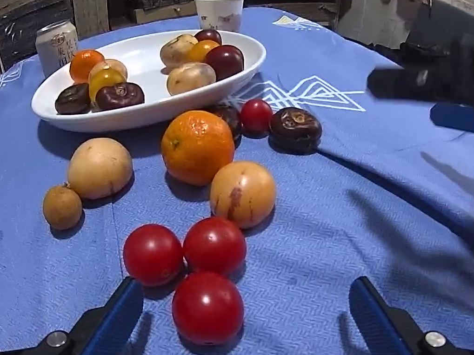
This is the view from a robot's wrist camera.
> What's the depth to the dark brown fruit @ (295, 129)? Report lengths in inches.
That's 8.0 in.
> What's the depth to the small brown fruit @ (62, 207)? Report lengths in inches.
That's 5.8 in.
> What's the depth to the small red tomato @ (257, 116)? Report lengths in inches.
That's 8.6 in.
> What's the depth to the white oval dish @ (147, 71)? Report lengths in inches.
That's 12.1 in.
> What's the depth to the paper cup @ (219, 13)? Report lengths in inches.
That's 12.9 in.
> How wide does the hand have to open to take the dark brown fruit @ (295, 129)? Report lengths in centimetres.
Around 3.9 cm across.
